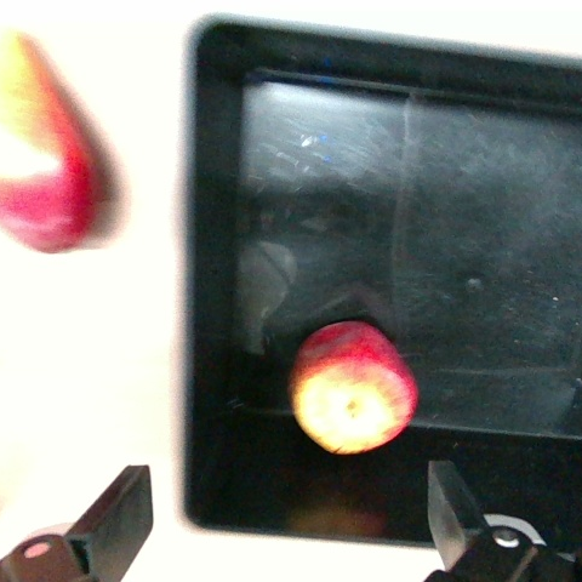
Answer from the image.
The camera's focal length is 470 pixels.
Query: Before I do anything, I need to know how wide the small round red apple @ [352, 387] is. [cm] Reply in plain English.
Result: 6.8 centimetres, roughly.
